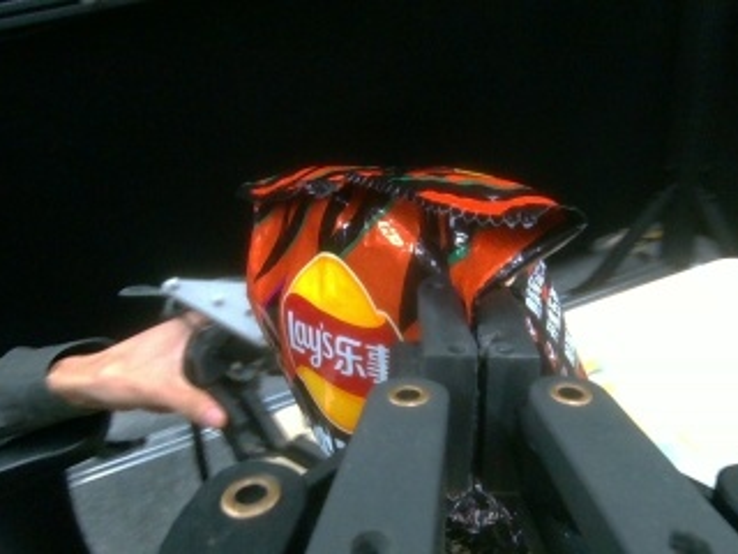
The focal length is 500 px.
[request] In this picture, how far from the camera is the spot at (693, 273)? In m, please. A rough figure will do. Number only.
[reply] 0.56
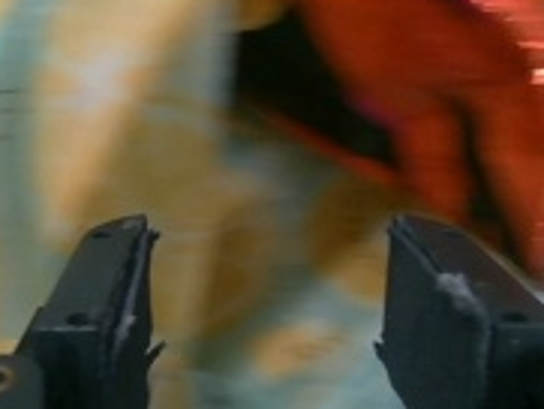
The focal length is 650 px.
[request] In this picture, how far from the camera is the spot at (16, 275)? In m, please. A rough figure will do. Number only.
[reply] 0.12
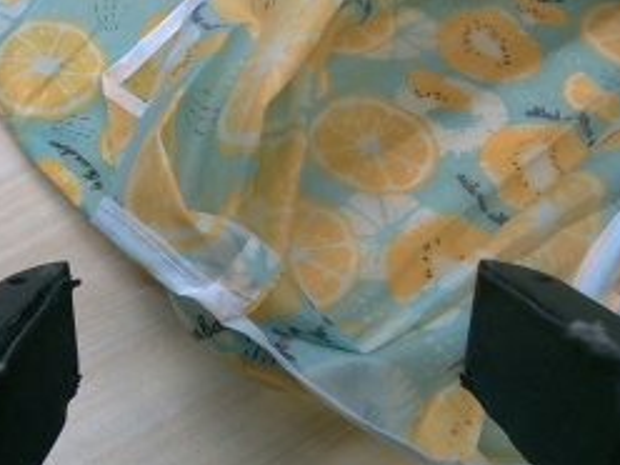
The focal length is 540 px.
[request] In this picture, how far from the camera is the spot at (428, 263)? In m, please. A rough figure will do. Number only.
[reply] 0.20
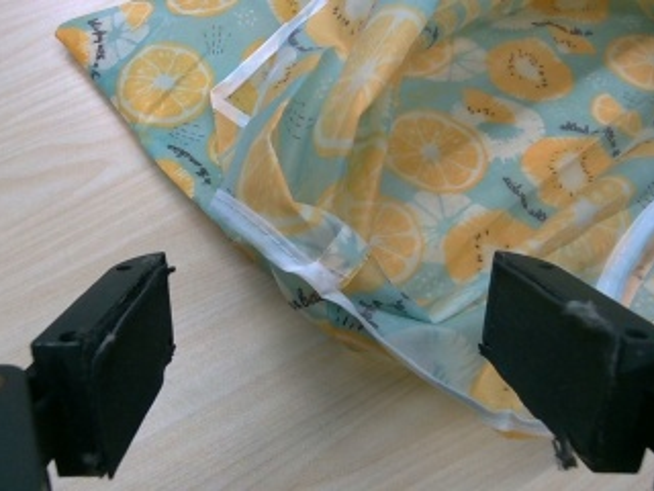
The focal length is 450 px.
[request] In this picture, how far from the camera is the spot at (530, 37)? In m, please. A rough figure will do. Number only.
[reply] 0.25
